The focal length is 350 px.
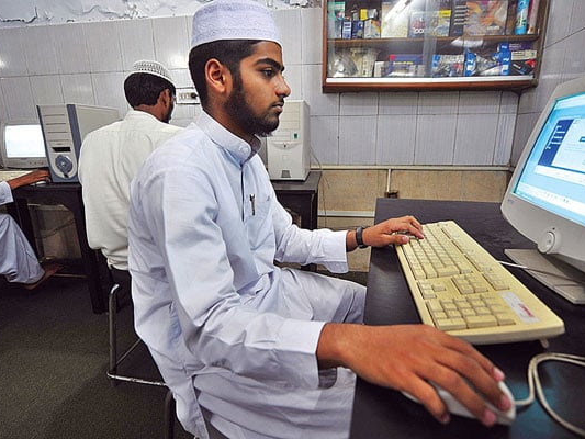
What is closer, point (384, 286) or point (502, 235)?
point (384, 286)

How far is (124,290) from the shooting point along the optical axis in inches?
90.7

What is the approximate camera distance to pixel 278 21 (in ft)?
7.19

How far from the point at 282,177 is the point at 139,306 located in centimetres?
131

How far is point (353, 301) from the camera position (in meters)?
1.10

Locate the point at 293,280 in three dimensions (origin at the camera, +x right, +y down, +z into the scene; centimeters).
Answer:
(0, 19, 110)

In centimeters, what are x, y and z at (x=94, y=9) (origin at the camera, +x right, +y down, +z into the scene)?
(-131, -139, 230)

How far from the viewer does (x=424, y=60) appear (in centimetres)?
206

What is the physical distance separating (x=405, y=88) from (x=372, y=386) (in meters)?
1.97

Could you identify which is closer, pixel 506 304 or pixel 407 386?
pixel 407 386

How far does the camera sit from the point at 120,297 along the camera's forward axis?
7.40ft

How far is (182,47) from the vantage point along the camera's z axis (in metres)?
2.29

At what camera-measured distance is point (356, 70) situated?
83.7 inches

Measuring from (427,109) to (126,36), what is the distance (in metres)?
2.01

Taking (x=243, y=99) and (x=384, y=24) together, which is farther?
(x=384, y=24)

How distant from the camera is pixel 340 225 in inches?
98.3

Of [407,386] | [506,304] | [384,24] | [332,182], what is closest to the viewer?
[407,386]

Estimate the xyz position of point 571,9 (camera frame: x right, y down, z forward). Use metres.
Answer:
(1.22, -0.92, 1.60)

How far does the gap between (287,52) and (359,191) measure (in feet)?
3.32

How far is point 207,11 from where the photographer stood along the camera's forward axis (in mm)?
866

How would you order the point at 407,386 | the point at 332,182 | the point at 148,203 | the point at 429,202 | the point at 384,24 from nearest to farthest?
the point at 407,386 → the point at 148,203 → the point at 429,202 → the point at 384,24 → the point at 332,182

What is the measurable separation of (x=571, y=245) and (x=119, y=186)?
150 cm

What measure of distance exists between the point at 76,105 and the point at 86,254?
831 millimetres
